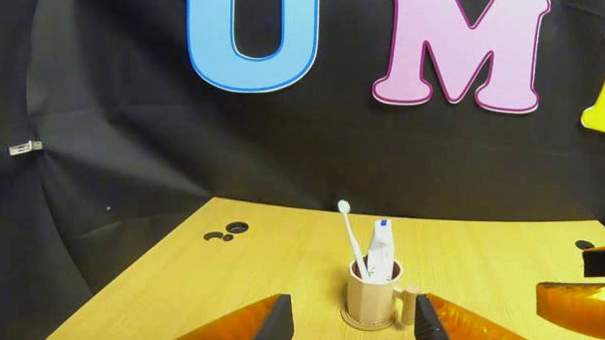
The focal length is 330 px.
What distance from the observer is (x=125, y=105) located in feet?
2.254

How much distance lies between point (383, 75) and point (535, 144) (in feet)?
1.245

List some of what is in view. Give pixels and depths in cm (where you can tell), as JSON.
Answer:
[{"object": "round coaster", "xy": [371, 323], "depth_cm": 42.9}, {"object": "white toothbrush", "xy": [351, 241]}]

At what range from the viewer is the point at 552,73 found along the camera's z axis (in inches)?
18.81

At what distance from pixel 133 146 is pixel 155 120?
0.105 meters

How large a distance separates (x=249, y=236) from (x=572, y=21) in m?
0.885

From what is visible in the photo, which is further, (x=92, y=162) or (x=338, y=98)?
(x=92, y=162)

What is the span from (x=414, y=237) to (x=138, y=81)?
75.7cm

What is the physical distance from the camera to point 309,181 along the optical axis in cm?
74.2

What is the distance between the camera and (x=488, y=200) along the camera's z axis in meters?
0.648

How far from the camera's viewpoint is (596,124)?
487mm

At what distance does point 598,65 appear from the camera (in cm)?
43.4

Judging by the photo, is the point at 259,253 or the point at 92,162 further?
the point at 92,162

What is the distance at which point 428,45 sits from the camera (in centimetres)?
51.7

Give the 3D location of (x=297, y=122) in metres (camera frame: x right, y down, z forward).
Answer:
(-0.012, -0.111, 0.651)

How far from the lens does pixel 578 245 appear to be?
0.542 m

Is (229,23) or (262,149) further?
(262,149)

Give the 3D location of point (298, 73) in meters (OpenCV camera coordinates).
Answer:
(-0.012, -0.209, 0.587)
